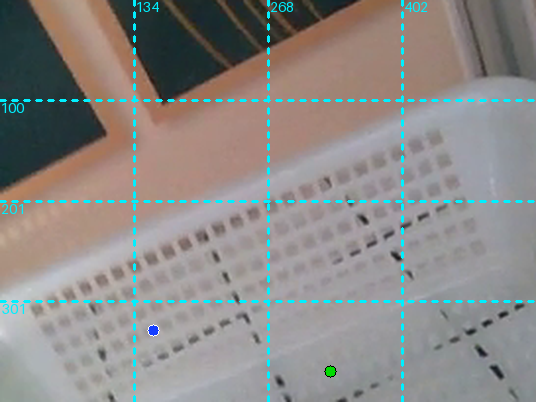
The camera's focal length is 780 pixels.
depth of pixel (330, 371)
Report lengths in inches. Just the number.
17.3
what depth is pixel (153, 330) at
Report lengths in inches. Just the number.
17.9
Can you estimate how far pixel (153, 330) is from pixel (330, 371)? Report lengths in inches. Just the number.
4.1
